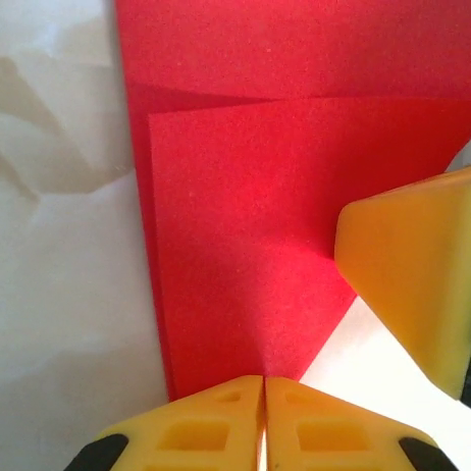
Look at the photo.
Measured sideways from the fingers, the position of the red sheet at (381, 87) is 3 centimetres to the right.
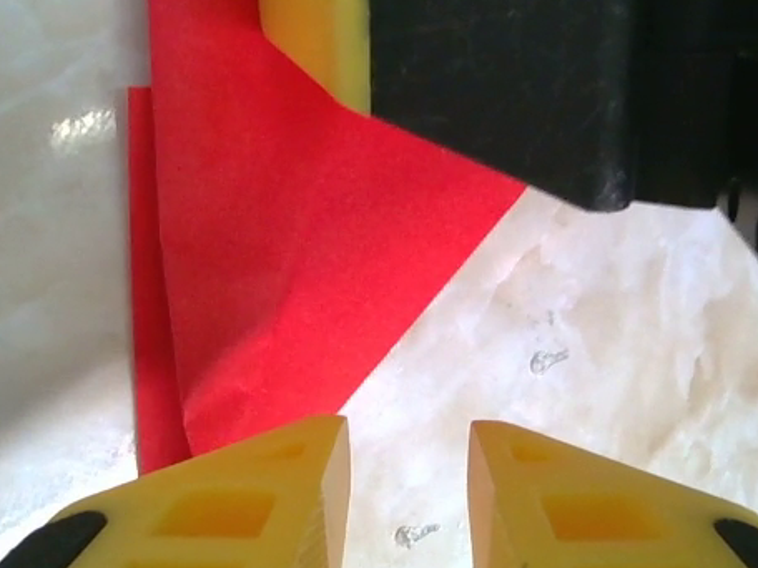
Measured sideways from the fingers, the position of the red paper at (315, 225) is 2 centimetres to the left.
